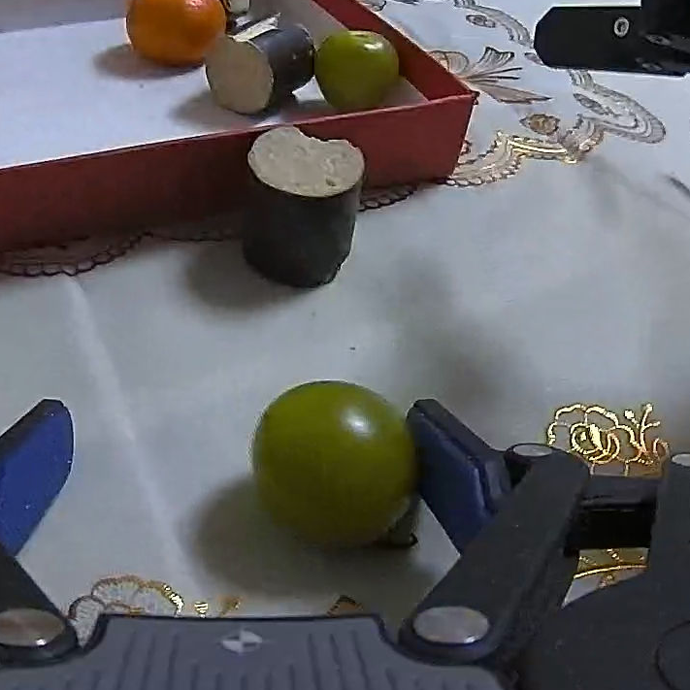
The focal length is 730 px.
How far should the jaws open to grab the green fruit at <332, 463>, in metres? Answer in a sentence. To fit around the green fruit at <332, 463>, the fingers should spread 0.030 m.
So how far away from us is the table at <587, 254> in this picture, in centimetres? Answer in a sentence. The distance between the lens and the table at <587, 254> is 22.8 cm.
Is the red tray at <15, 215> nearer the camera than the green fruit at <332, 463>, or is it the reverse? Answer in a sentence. Between the red tray at <15, 215> and the green fruit at <332, 463>, the one that comes first in depth is the green fruit.
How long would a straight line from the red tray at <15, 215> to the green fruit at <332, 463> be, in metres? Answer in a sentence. The real-world distance between the red tray at <15, 215> and the green fruit at <332, 463> is approximately 0.124 m.
